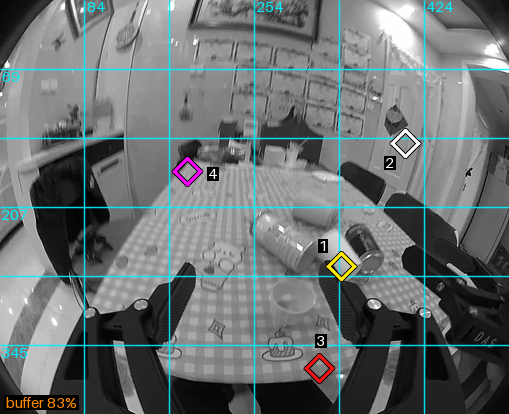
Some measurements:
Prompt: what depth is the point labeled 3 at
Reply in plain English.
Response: 7.3 inches, roughly.

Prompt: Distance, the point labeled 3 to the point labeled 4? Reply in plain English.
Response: ~31.9 inches

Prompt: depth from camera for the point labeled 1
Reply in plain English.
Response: Approximately 12.6 inches.

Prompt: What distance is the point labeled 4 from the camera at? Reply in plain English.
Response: Roughly 31.2 inches from the viewpoint.

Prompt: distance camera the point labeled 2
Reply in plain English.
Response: Its depth is about 68.2 inches.

